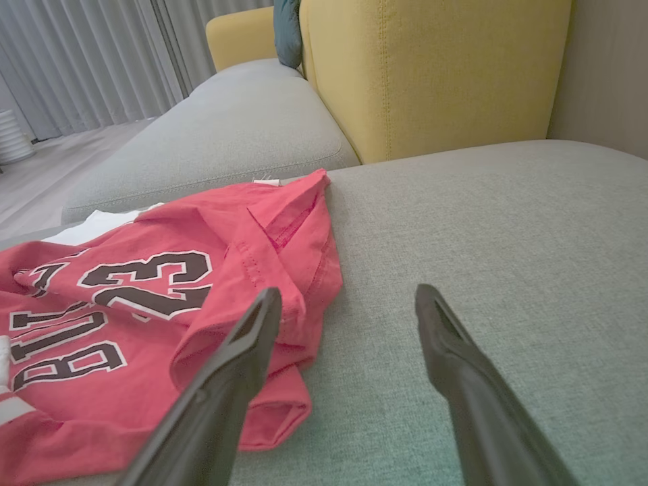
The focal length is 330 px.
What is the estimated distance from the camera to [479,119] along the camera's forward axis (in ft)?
1.711

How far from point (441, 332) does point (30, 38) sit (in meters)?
4.398

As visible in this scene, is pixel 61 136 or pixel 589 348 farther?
pixel 61 136

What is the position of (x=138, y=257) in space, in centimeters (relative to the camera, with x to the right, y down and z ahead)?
(-13.8, 1.1, 25.5)

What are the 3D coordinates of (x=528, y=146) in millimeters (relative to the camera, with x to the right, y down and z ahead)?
(261, -124, 417)

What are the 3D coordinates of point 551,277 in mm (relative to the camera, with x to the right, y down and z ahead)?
(141, 21, 197)

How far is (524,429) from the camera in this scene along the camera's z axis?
2.22 inches

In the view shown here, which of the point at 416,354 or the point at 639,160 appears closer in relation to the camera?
the point at 416,354

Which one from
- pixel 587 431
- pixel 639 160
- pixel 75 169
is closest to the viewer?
pixel 587 431

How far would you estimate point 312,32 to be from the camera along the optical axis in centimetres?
126.7

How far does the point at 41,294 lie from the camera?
0.239 metres

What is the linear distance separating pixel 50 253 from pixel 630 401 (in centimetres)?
38.4

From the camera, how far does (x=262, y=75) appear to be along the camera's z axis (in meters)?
1.572

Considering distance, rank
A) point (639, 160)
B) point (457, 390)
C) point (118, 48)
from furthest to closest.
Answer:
1. point (118, 48)
2. point (639, 160)
3. point (457, 390)

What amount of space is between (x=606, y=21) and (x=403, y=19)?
0.274 meters

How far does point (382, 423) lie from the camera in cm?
14.2

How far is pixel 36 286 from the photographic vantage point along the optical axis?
0.737 ft

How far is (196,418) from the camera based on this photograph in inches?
2.55

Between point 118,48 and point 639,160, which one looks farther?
point 118,48

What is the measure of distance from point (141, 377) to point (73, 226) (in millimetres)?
343

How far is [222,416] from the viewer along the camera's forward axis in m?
0.068

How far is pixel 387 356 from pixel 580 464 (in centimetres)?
9.0

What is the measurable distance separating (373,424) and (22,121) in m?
4.519
